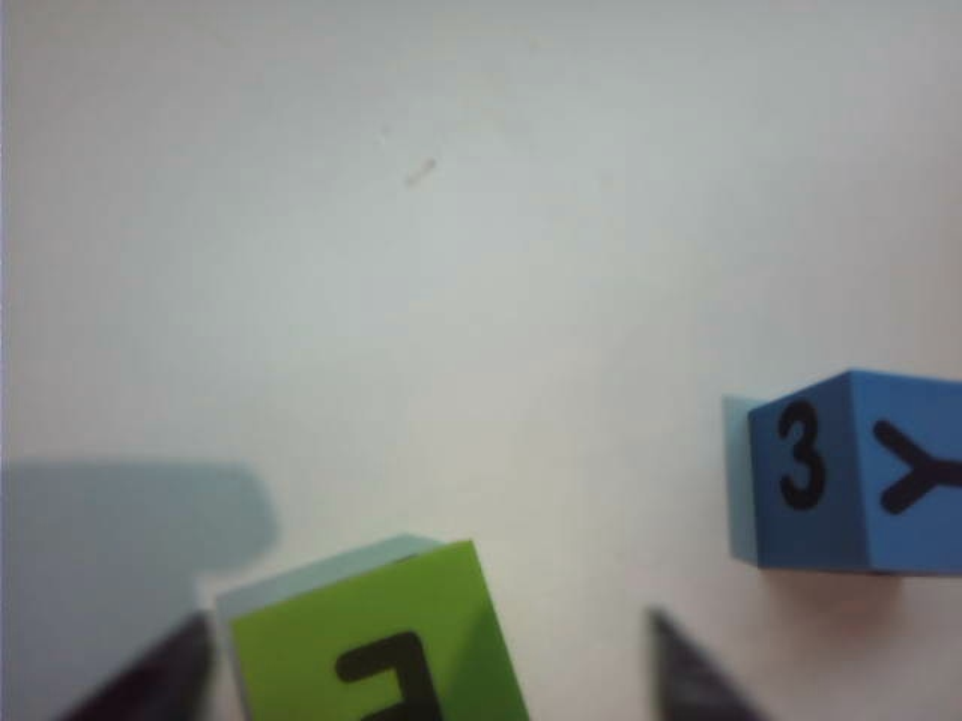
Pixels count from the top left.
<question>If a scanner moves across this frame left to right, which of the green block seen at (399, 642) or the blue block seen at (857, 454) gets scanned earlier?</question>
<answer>the green block</answer>
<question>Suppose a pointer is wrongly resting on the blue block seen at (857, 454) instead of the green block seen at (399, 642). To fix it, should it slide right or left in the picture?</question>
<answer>left</answer>
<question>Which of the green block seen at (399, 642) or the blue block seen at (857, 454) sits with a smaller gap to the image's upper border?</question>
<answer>the blue block</answer>
